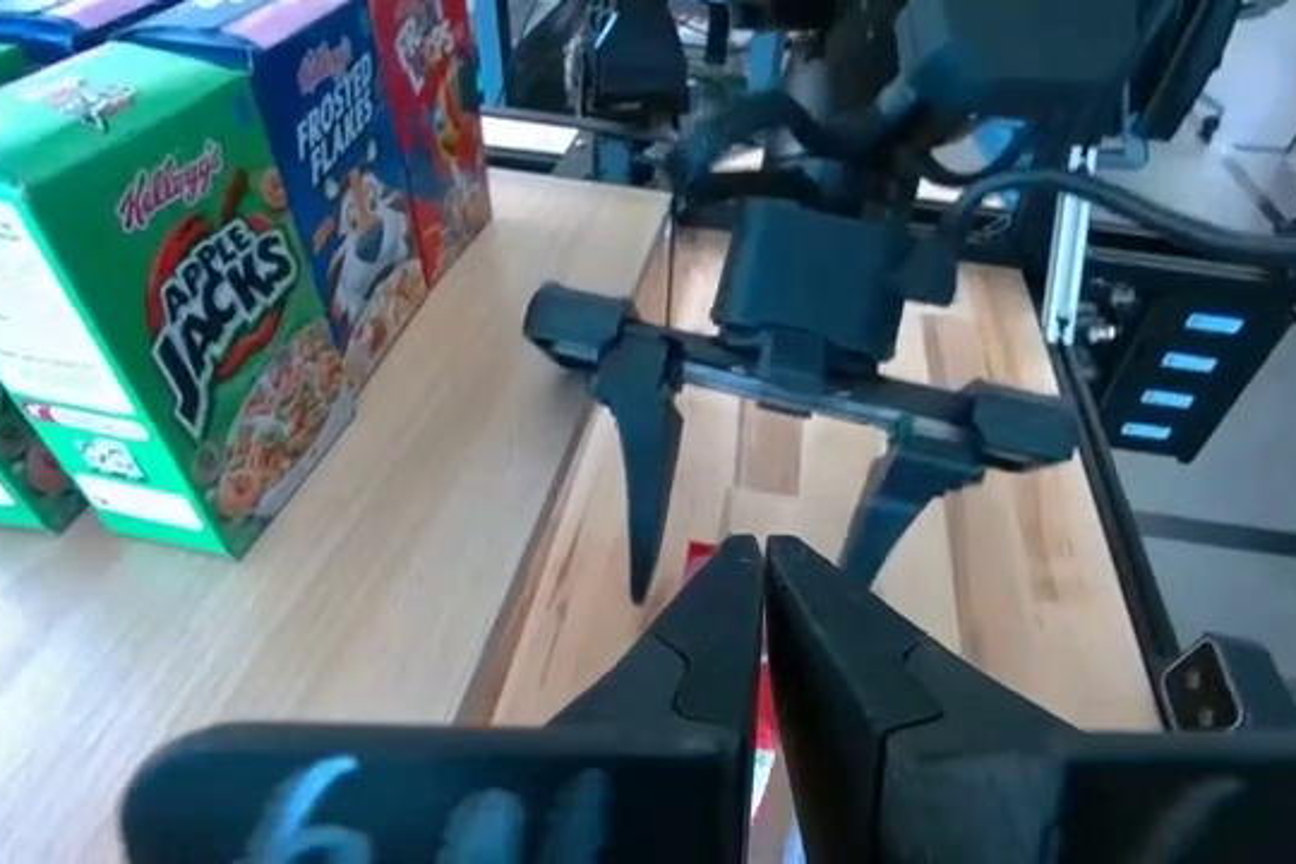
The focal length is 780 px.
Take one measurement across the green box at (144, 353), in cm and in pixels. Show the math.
True size ~ 12.8 cm
Edges: (50, 69), (211, 551)
Size in the image = sqrt((211 - 50)**2 + (551 - 69)**2) = 508 px
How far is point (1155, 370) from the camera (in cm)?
70.9
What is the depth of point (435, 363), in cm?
30.6
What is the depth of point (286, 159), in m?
0.225
